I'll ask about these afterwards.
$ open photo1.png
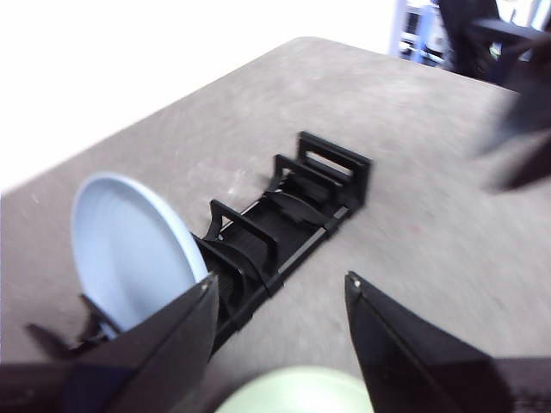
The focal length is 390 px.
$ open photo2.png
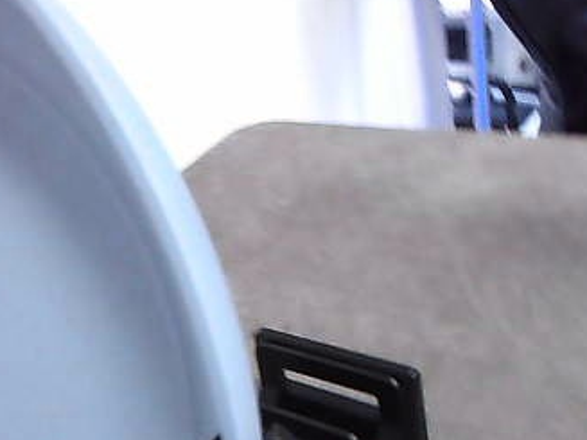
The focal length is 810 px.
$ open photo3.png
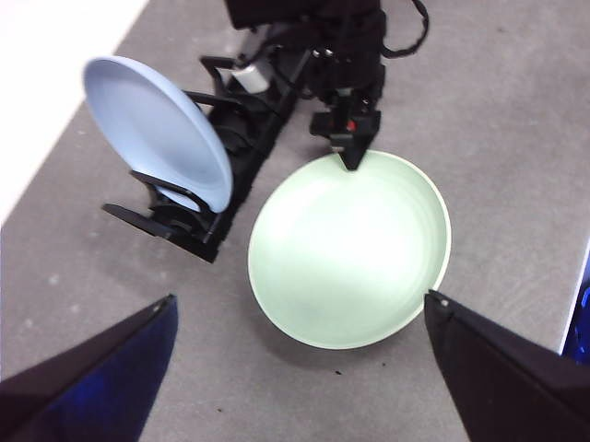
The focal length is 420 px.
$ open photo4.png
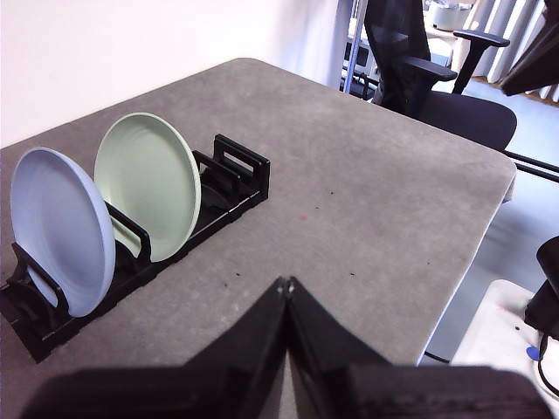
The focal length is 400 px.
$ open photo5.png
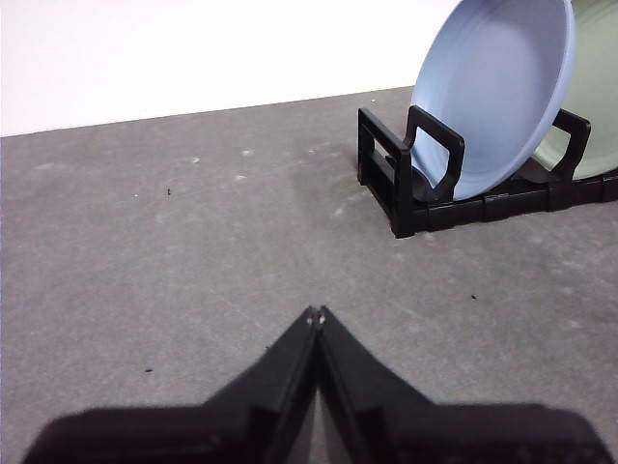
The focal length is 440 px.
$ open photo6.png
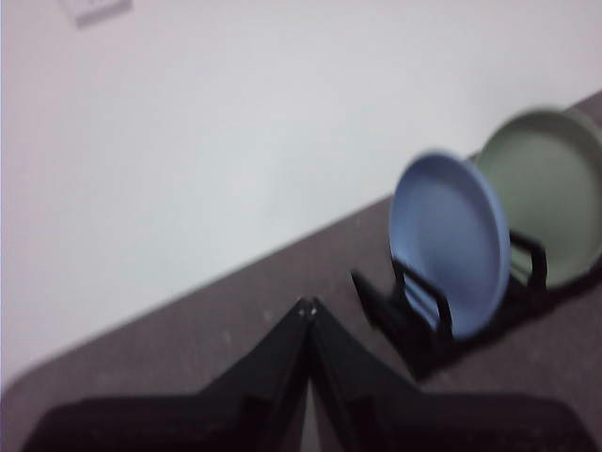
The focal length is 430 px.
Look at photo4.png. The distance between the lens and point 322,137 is 33.5 inches.
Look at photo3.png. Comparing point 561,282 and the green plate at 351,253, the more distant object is the green plate at 351,253.
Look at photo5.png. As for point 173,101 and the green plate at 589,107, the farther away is point 173,101.
